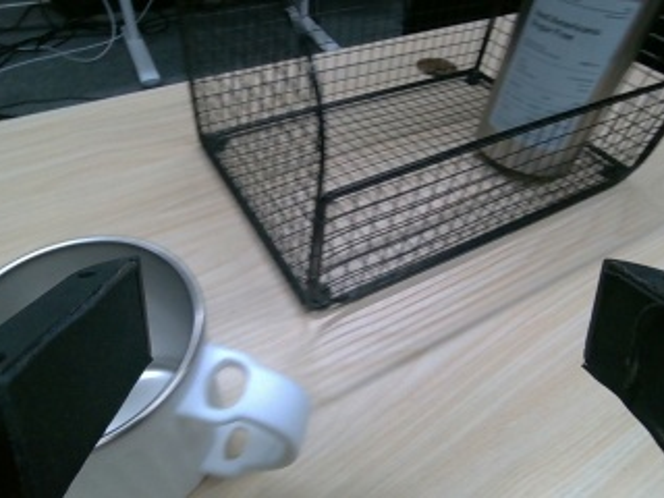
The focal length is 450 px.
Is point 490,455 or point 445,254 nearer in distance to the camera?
point 490,455

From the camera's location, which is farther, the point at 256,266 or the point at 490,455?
the point at 256,266

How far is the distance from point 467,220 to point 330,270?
118 mm

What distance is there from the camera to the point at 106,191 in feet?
1.108

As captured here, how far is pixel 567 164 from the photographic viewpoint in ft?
1.213

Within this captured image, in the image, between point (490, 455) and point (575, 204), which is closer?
point (490, 455)

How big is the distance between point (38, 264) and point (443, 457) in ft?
0.665

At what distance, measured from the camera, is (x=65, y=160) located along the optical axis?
0.359 m

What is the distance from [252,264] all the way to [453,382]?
0.146 metres

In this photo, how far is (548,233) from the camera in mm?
343

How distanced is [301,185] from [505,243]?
6.30 inches

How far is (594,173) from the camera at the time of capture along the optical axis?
39.3 centimetres

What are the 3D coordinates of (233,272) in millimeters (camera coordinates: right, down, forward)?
(-65, 16, 295)

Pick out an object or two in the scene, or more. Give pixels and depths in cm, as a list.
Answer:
- mug [169, 316]: 18.1 cm

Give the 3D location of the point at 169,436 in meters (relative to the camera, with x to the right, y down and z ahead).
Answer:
(-0.055, 0.064, 0.151)

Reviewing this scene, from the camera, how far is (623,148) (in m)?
0.409

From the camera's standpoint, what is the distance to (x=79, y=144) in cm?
37.6

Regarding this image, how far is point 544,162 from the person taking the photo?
14.13 inches
